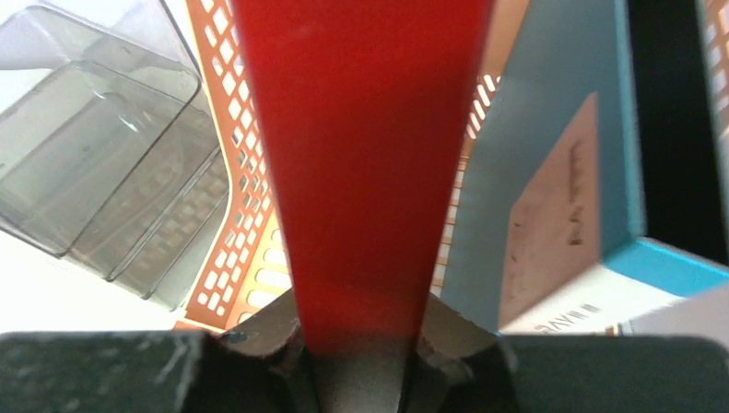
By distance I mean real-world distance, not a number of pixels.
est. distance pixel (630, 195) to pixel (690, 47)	56 millimeters
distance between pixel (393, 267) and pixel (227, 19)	294 millimeters
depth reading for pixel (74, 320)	403 millimeters
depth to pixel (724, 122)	216 millimeters
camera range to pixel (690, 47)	110 millimeters
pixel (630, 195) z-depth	89 millimeters
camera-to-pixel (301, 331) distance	75 millimeters
